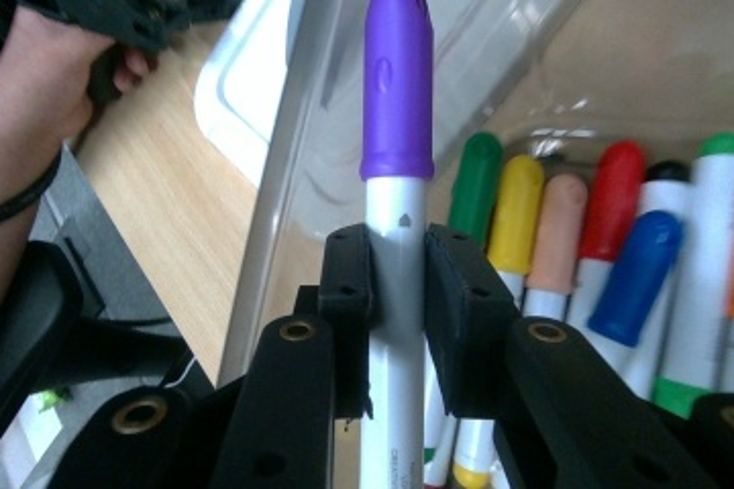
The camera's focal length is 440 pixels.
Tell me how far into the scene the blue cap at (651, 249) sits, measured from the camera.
Roughly 14.8 centimeters from the viewpoint.
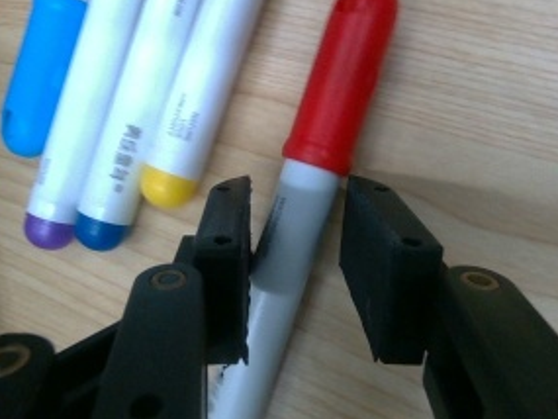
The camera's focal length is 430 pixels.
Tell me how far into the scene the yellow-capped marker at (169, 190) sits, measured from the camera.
Roughly 11.0 centimeters from the viewpoint.
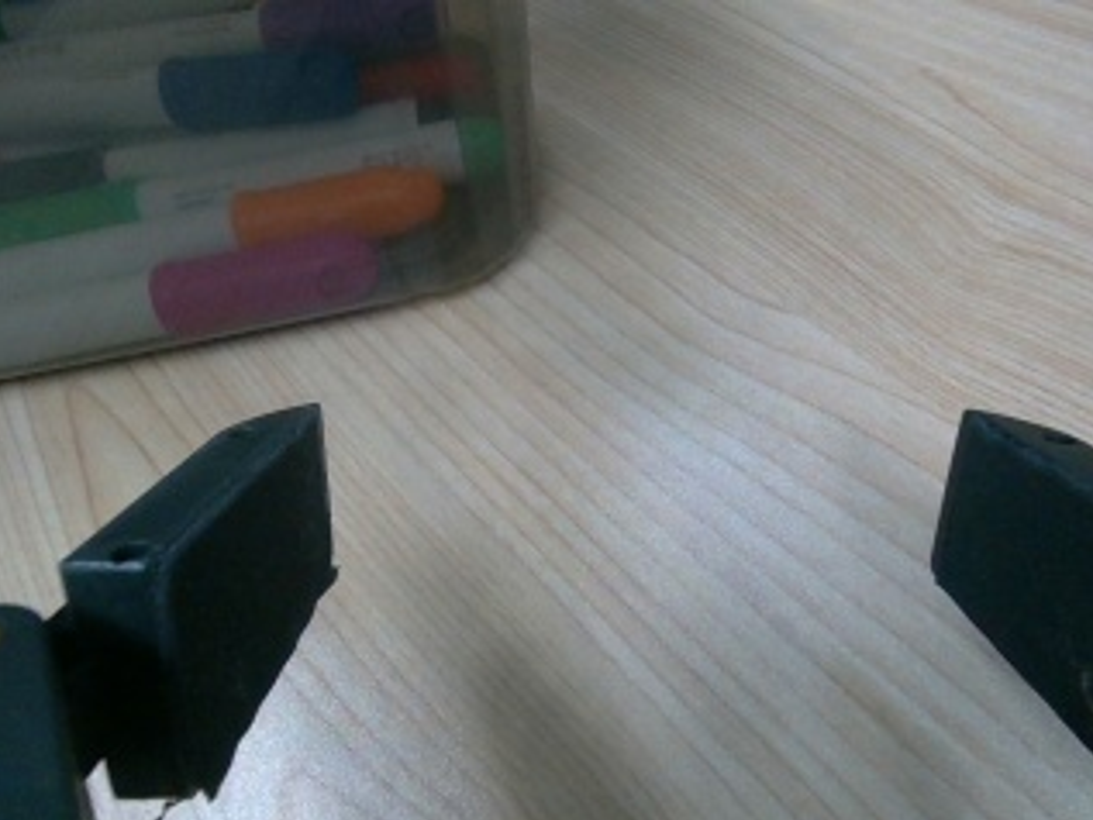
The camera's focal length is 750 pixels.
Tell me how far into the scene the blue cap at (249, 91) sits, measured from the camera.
Roughly 17.5 centimeters from the viewpoint.
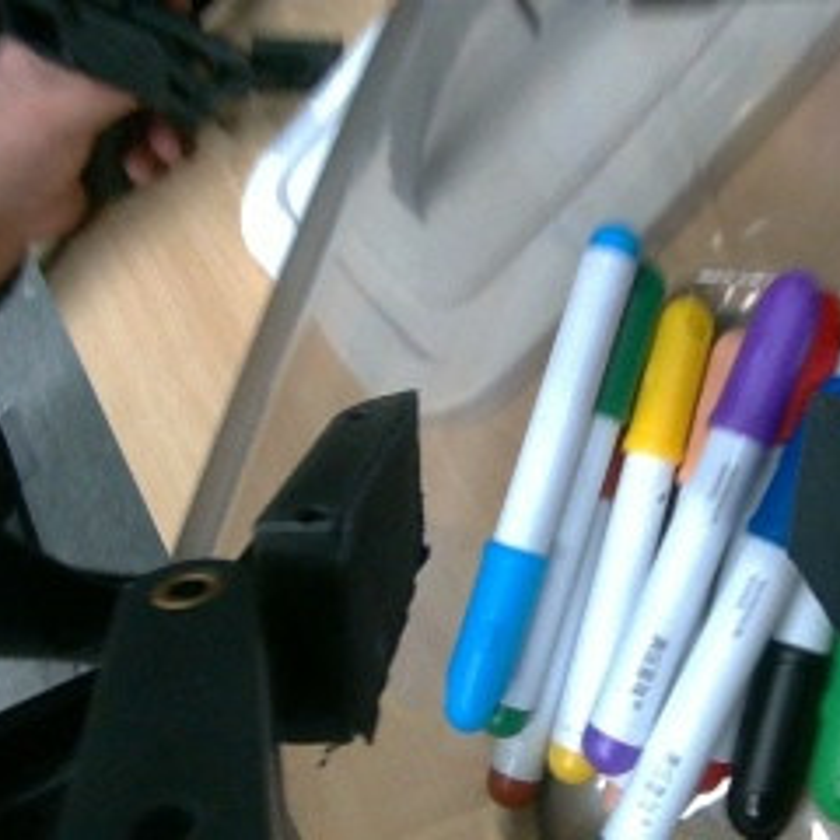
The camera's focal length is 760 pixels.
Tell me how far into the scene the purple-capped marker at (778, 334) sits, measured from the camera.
Roughly 19.5 centimeters from the viewpoint.
